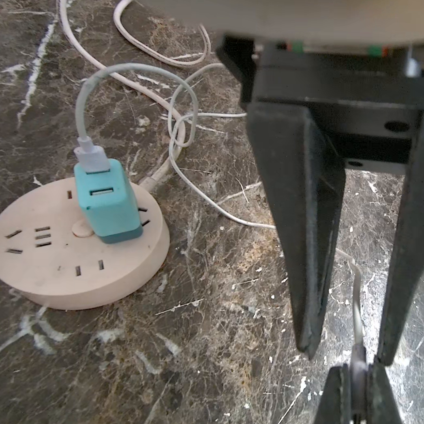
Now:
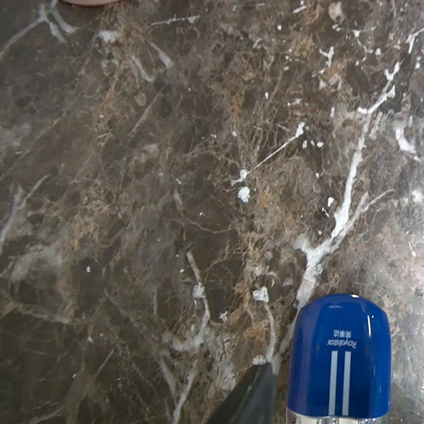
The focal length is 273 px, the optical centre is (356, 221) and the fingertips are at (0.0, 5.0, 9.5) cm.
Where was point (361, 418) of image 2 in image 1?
out of view
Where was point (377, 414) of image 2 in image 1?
out of view
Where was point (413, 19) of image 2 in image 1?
[363, 273]
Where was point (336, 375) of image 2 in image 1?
out of view
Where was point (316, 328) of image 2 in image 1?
out of view
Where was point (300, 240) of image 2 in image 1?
out of view
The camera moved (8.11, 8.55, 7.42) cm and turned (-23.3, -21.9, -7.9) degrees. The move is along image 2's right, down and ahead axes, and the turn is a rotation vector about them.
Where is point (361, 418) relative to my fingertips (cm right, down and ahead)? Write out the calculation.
In image 1: out of view, so can't triangulate
Depth by eye ~ 13.8 cm
Right of the camera ~ 0.2 cm
Down from the camera ~ 9.3 cm
Offset = (right, down, depth) - fingertips = (0.2, 9.3, 13.8) - (0.0, 5.0, 9.5) = (0.2, 4.3, 4.3) cm
Between the fingers? no
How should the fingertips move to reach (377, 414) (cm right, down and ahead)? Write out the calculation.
In image 1: out of view, so can't triangulate
Depth by eye ~ 14.0 cm
Right of the camera ~ 1.1 cm
Down from the camera ~ 9.2 cm
Offset = (right, down, depth) - fingertips = (1.1, 9.2, 14.0) - (0.0, 5.0, 9.5) = (1.1, 4.2, 4.5) cm
Between the fingers? no
